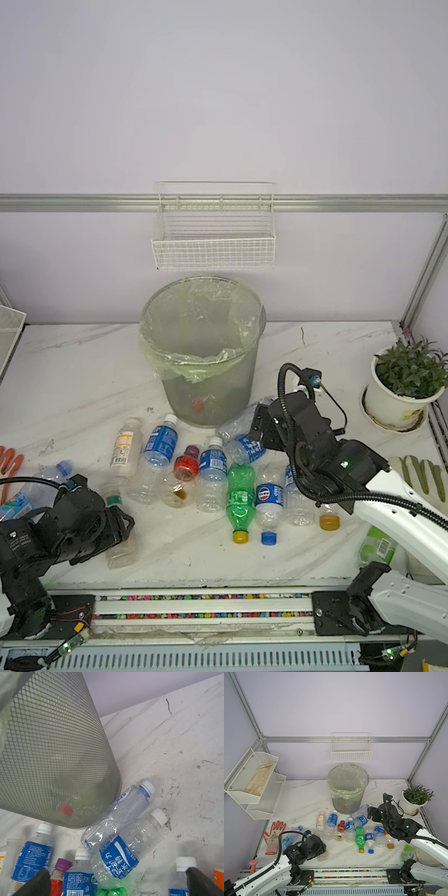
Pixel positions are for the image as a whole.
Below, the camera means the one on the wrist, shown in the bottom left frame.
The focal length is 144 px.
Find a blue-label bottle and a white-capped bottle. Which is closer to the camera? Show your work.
Blue-label bottle: at (127, 847), depth ≈ 24.5 cm
White-capped bottle: at (120, 812), depth ≈ 29.1 cm
Depths: 24.5 < 29.1
Answer: blue-label bottle
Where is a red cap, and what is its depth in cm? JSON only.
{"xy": [66, 809], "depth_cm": 24.5}
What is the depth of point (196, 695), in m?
0.41
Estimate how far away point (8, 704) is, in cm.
10.6
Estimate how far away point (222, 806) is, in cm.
28.2
